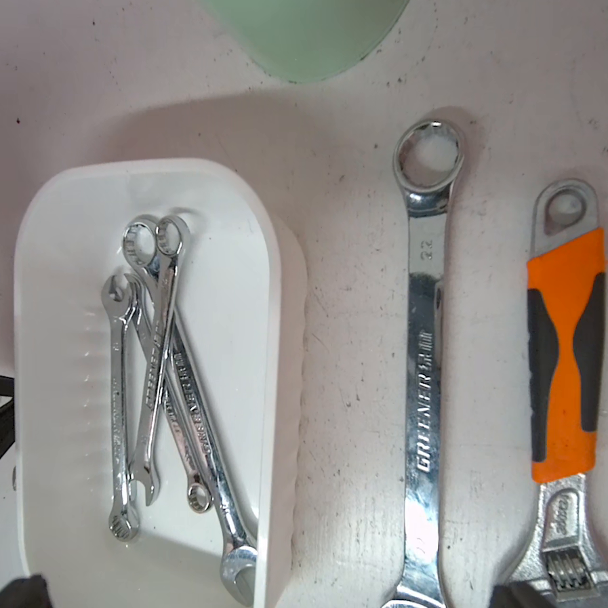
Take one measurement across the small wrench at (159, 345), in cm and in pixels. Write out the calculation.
Actual size: about 16.8 cm
Edges: (144, 487), (173, 217)
Size in the image = sqrt((173 - 144)^2 + (487 - 217)^2) = 272 px
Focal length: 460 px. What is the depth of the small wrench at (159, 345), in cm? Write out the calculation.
Distance = focal length * actual size / size in the image = 460 * 16.8 / 272 = 28.4 cm
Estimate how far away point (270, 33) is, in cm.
20.4
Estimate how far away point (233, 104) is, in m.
0.265
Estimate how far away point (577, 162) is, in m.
0.200
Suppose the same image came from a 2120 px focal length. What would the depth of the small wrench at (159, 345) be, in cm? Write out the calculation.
Distance = focal length * actual size / size in the image = 2120 * 16.8 / 272 = 130.9 cm
